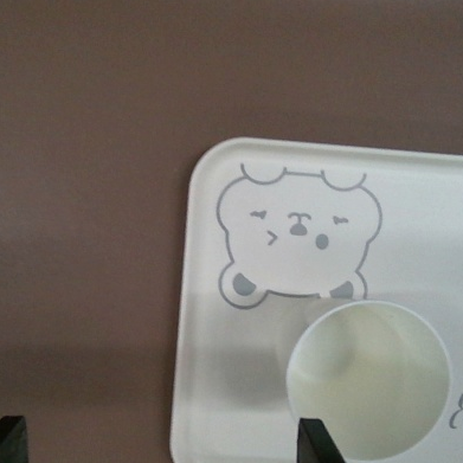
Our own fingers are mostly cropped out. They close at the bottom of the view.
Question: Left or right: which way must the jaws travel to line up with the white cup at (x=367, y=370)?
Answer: I'm going with right.

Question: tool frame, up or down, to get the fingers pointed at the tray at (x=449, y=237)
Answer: Move up.

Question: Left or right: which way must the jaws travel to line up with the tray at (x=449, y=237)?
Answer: I'm going with right.

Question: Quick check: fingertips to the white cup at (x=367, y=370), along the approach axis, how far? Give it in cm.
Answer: It's 12.7 cm.

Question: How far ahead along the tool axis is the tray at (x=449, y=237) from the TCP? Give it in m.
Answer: Roughly 0.131 m ahead of the tips.

